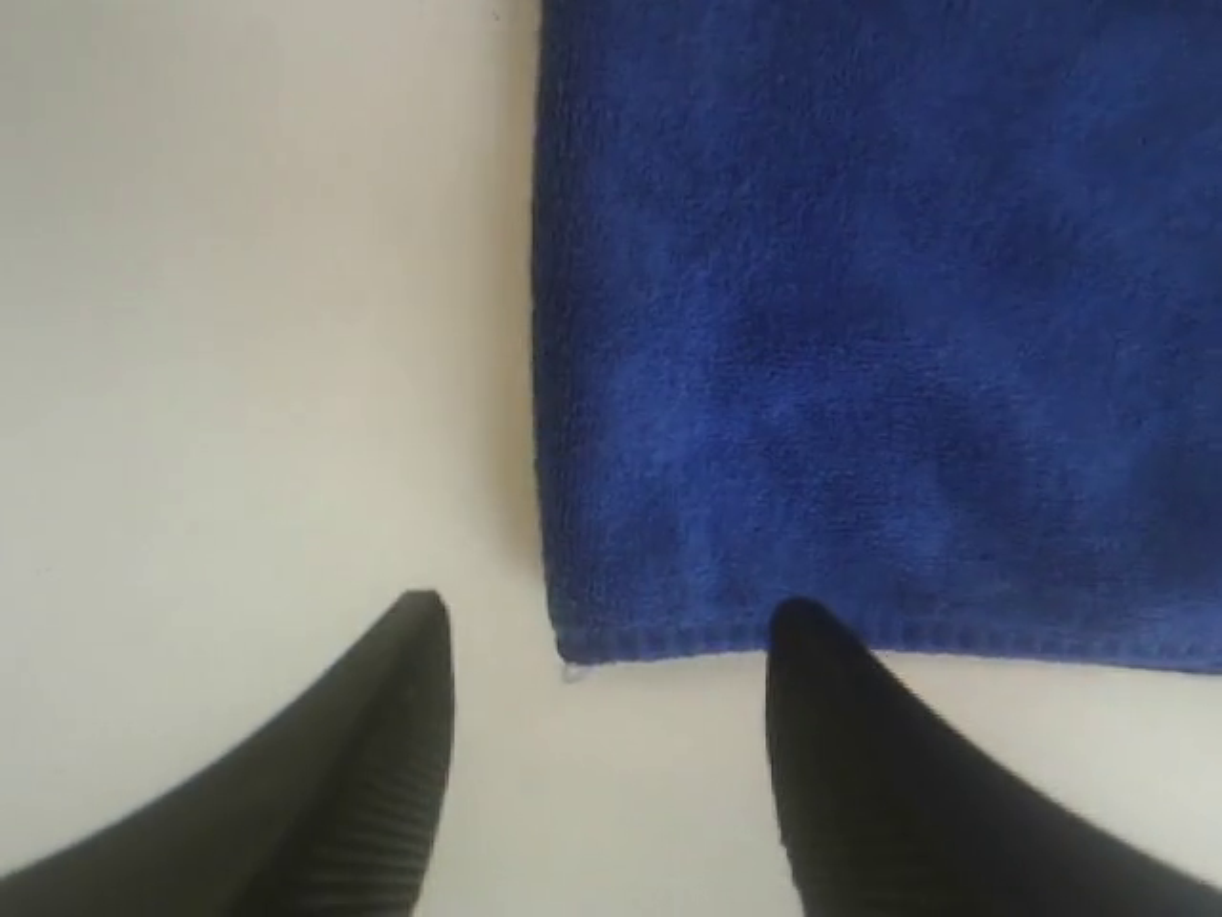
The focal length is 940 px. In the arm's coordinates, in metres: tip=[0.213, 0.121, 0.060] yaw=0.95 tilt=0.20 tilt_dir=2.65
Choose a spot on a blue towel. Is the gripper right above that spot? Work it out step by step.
Blue towel: at (881, 256)
Spot straight below the gripper: (606, 578)
Error right in the image ≈ 0.044 m
Error up in the image ≈ 0.055 m
Image right, in the arm's axes = (cos(yaw), sin(yaw)) = (cos(0.95), sin(0.95)) = (0.582, 0.813)
Image up, in the arm's axes = (-sin(yaw), cos(yaw)) = (-0.813, 0.582)
Move = error right · image right + error up · image up = 0.044 · (0.582, 0.813) + 0.055 · (-0.813, 0.582) = (-0.019, 0.068) m
Target = tip + move = (0.213, 0.121) + (-0.019, 0.068) = (0.194, 0.189) m
Length of the move = √((-0.019)² + 0.068²) = 0.071 m
Lined up (within 0.02 m)? 0.071 ≥ 0.02, so no
